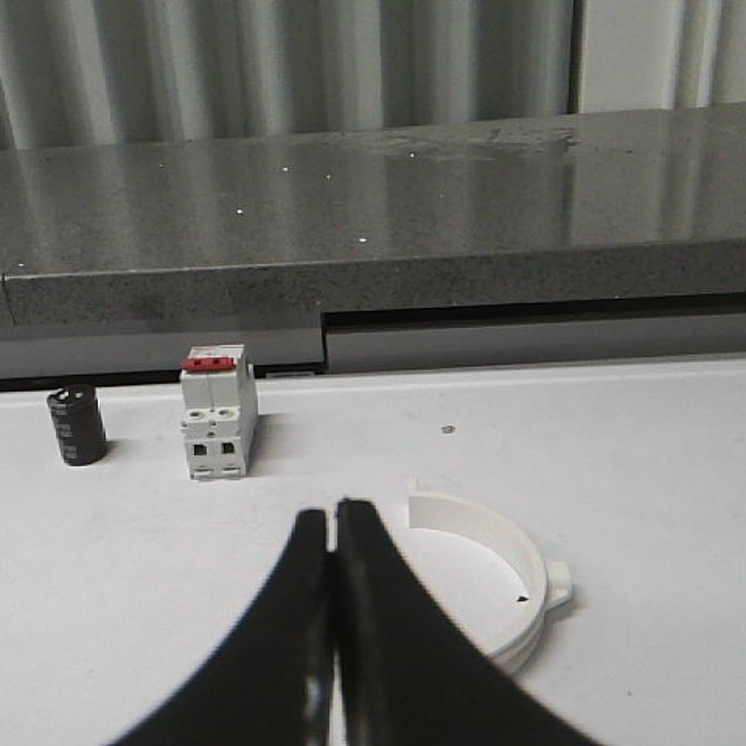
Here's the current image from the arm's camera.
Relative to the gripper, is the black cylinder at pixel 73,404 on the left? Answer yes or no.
yes
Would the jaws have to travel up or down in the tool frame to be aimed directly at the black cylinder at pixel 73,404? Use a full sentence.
In gripper coordinates, the vertical direction toward the black cylinder at pixel 73,404 is down.
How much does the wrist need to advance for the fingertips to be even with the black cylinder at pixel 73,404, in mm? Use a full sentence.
The remaining forward travel before the fingers are even with the black cylinder at pixel 73,404 is 347 mm.
